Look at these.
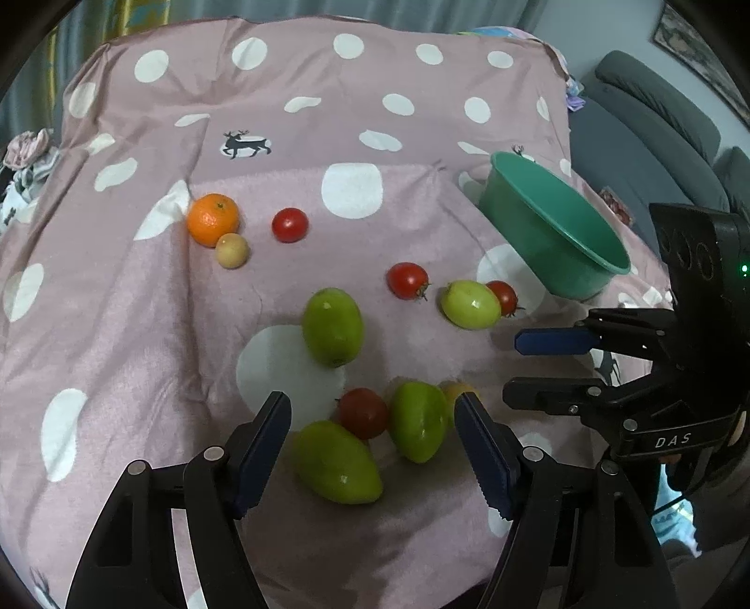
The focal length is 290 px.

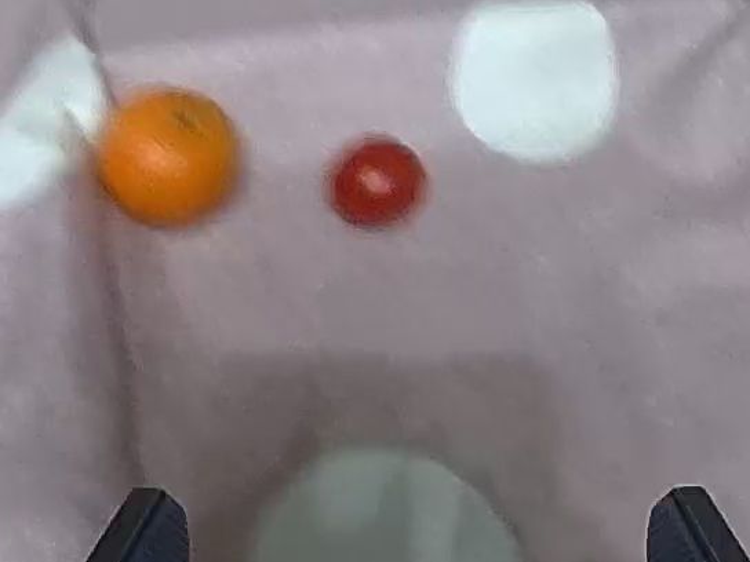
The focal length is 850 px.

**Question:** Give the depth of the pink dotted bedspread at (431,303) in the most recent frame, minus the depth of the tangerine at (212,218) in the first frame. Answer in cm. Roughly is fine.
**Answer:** 7 cm

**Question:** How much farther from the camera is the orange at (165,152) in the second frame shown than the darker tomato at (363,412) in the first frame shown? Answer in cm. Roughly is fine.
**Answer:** 9 cm

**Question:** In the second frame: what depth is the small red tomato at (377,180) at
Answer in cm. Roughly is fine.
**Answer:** 26 cm

